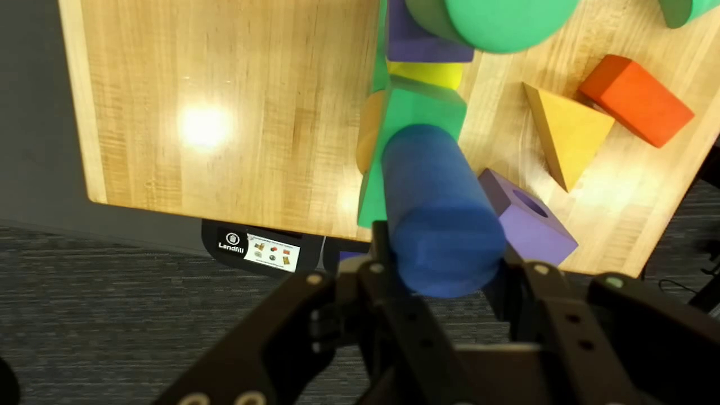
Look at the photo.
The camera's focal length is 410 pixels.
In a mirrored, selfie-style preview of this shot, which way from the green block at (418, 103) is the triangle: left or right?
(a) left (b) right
(a)
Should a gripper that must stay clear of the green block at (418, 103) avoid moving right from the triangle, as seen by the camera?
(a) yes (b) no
(b)
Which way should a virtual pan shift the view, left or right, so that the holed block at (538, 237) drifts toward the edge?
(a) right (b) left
(b)
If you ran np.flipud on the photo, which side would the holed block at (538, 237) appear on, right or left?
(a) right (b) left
(a)
